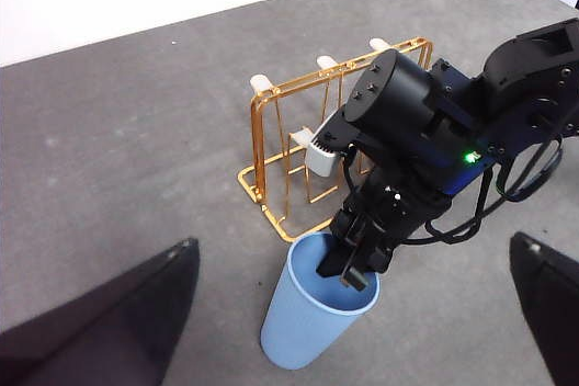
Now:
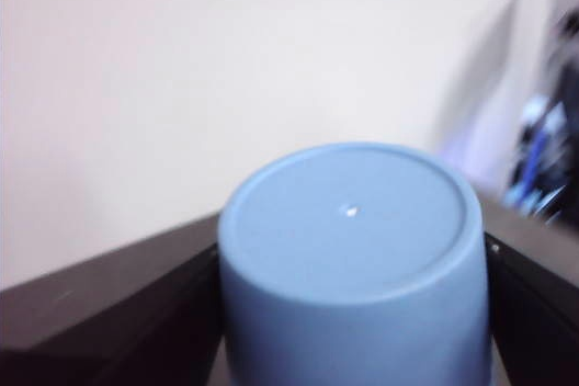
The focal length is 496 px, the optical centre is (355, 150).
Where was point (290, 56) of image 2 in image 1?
out of view
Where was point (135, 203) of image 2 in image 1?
out of view
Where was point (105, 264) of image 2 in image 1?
[205, 22]
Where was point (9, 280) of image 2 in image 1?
[131, 25]
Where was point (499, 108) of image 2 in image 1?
out of view
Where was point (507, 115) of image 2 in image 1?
out of view
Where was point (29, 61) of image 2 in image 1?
out of view
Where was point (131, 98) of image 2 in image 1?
out of view
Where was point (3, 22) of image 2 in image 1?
out of view
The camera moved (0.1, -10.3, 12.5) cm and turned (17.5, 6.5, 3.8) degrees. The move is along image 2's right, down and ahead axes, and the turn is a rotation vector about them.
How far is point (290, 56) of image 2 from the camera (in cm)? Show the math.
Match in image 1: out of view, so can't triangulate
Depth ≈ 84.0 cm
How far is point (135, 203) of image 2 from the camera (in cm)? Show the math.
Match in image 1: out of view, so can't triangulate
Depth ≈ 75.5 cm
